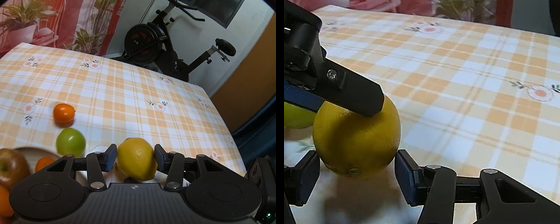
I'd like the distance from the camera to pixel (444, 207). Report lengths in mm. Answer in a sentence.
Pixel (444, 207) lies at roughly 74 mm from the camera.
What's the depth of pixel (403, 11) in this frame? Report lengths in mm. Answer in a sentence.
In camera coordinates, pixel (403, 11) has a depth of 780 mm.
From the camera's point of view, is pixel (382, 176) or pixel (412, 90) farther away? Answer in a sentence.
Between pixel (412, 90) and pixel (382, 176), the more distant from the lens is pixel (412, 90).
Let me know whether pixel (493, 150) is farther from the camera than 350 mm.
no
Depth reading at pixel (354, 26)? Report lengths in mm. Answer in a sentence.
The z-distance from the camera to pixel (354, 26) is 461 mm.
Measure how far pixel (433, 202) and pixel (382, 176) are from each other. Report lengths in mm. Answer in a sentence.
The actual distance between pixel (433, 202) and pixel (382, 176) is close to 120 mm.
